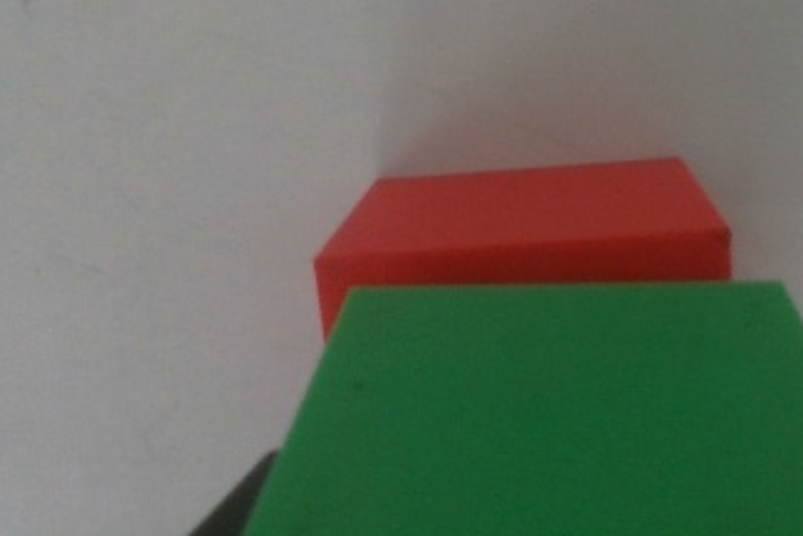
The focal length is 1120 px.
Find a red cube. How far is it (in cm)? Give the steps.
Pixel: (527, 235)
Endpoints: (314, 263), (713, 206)
Size in pixels = sqrt((713 - 314)^2 + (263 - 206)^2) = 403 px
Real size: about 5.5 cm
Distance = focal length * real size / size in pixels = 1120 * 5.5 / 403 = 15.3 cm
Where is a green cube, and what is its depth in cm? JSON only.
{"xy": [579, 468], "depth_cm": 9.9}
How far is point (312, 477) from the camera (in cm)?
9.5
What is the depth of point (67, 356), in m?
0.19
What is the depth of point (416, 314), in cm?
13.1
